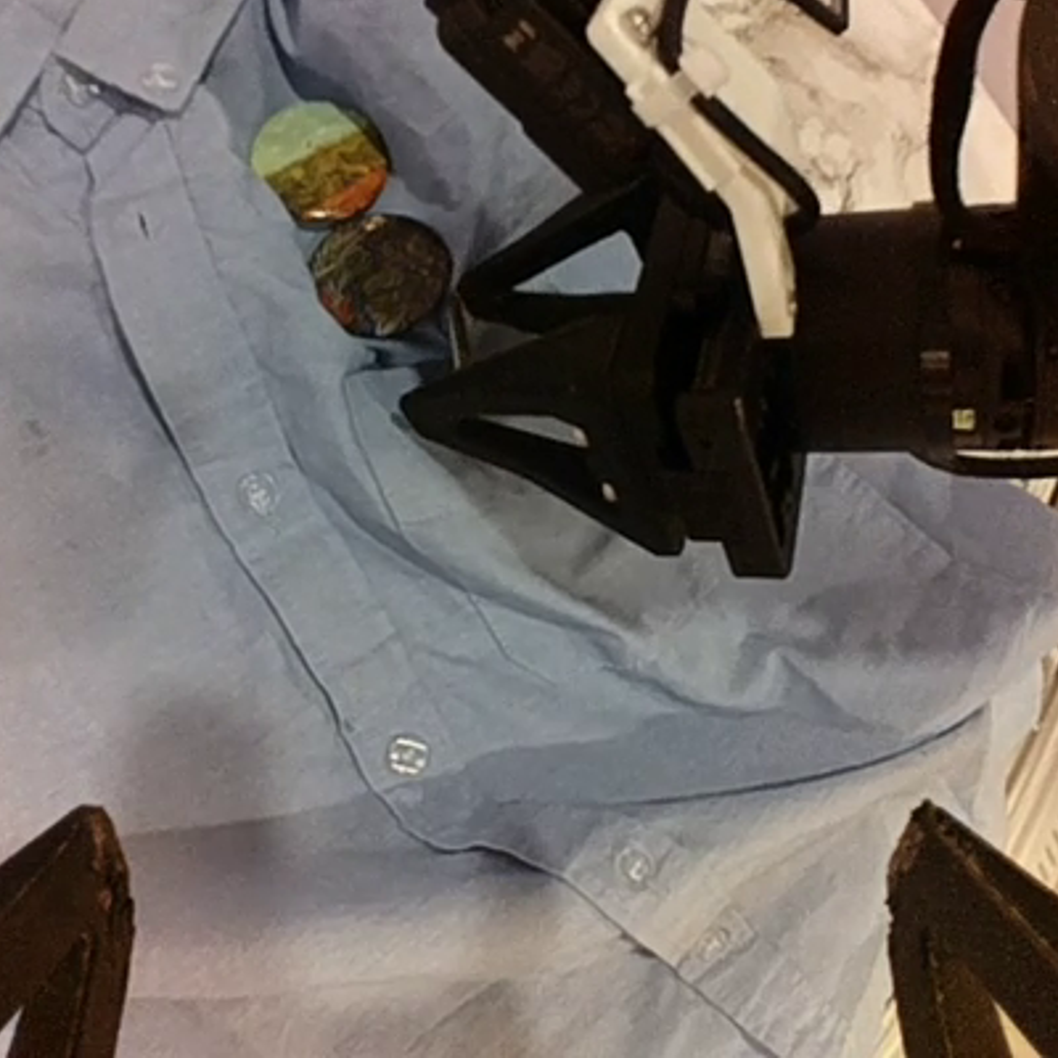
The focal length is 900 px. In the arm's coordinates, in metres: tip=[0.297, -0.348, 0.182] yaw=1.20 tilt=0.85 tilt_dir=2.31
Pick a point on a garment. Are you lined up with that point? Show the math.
Garment: at (51, 514)
Spot straight below the gripper: (246, 759)
Offset right in the image ≈ -0.058 m
Offset up in the image ≈ 0.063 m
Image right, in the arm's axes = (cos(yaw), sin(yaw)) = (cos(1.20), sin(1.20)) = (0.362, 0.932)
Image up, in the arm's axes = (-sin(yaw), cos(yaw)) = (-0.932, 0.362)
Move = offset right * image right + offset up * image up = -0.058 * (0.362, 0.932) + 0.063 * (-0.932, 0.362) = (-0.080, -0.031) m
New position = tip + move = (0.297, -0.348) + (-0.080, -0.031) = (0.217, -0.379) m
Distance to move = sqrt((-0.080)^2 + (-0.031)^2) = 0.086 m
Lined up (within 0.02 m)? 0.086 >= 0.02, so no
